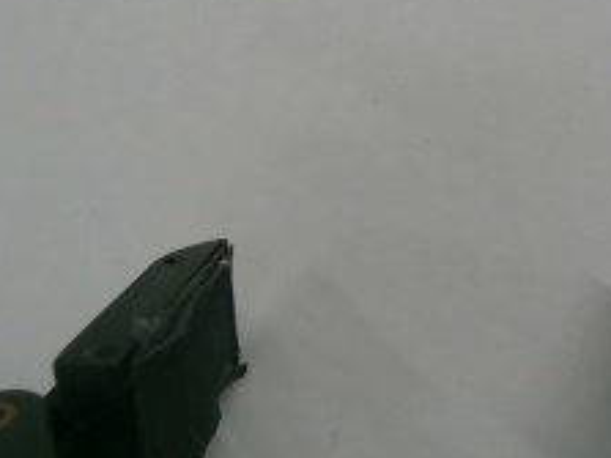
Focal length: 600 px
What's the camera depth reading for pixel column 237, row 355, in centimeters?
11.0 centimetres

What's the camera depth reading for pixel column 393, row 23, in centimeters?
15.5 centimetres

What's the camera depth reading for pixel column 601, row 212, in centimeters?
12.1 centimetres

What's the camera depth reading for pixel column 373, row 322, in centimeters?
11.5 centimetres

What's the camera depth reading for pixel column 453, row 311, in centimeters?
11.4 centimetres

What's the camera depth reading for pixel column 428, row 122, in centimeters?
13.8 centimetres

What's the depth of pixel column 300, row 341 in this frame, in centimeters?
11.5 centimetres

